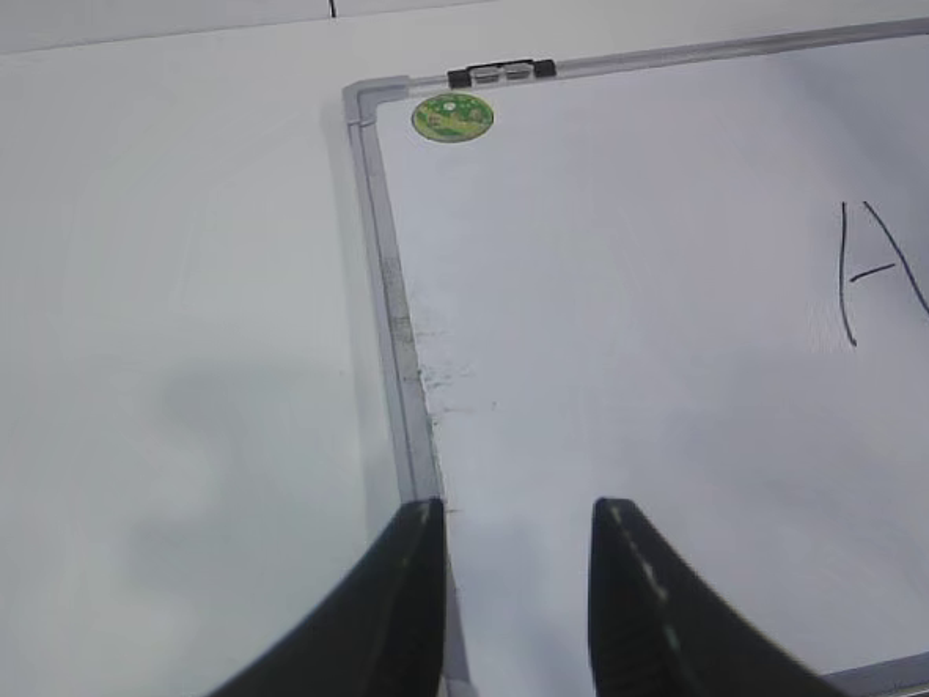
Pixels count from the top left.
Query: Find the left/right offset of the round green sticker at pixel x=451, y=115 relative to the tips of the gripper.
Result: Left: 41 mm.
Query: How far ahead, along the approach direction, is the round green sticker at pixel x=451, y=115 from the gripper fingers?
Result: 446 mm.
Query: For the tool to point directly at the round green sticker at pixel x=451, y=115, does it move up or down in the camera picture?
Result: Up.
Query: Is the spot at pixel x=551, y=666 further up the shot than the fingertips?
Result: No.
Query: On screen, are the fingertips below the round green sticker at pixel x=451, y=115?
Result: Yes.
